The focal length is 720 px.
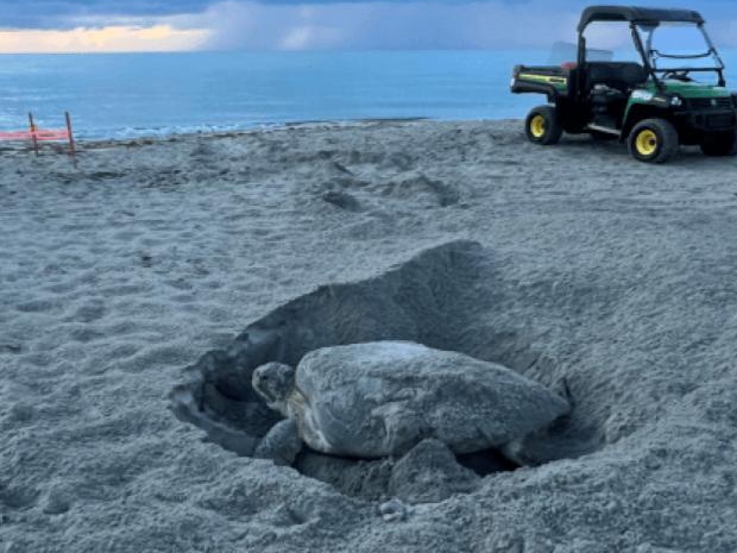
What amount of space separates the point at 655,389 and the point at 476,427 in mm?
883

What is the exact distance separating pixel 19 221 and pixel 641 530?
5.23 meters

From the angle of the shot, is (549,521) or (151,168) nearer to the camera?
(549,521)

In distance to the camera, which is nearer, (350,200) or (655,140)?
(350,200)

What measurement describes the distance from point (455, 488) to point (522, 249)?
2455 millimetres

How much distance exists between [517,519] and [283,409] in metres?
1.23

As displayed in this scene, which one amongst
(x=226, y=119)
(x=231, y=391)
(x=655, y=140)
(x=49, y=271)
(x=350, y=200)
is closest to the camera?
(x=231, y=391)

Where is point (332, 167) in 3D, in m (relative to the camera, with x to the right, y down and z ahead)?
(-0.39, -1.18, 7.72)

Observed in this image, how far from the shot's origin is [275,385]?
123 inches

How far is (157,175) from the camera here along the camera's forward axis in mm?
7609

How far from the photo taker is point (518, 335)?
145 inches

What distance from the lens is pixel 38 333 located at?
3648mm

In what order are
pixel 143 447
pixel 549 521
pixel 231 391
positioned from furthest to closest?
pixel 231 391 → pixel 143 447 → pixel 549 521

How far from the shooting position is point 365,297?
3.95 metres

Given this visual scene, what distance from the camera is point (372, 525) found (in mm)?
2203

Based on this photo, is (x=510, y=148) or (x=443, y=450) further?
(x=510, y=148)

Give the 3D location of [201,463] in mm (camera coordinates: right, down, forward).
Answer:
(-599, 668, 2564)

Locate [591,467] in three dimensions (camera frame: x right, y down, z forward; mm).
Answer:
(741, 636, 2411)

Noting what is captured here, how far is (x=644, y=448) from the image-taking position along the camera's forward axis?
100 inches

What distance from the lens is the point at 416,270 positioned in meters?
4.29

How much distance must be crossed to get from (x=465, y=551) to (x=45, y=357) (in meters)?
2.29

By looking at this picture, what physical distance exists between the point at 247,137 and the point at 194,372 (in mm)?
7691

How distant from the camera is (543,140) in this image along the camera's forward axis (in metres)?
9.08
